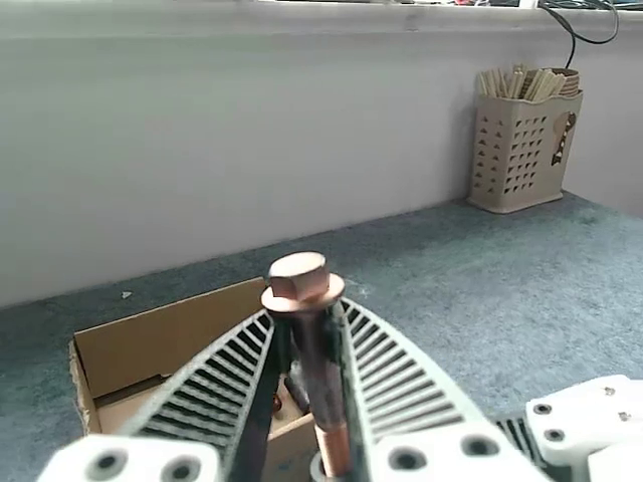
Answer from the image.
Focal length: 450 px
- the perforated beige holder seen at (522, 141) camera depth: 57 cm
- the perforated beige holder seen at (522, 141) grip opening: 12 cm
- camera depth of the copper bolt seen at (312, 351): 11 cm
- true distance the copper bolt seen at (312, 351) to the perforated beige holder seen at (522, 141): 54 cm
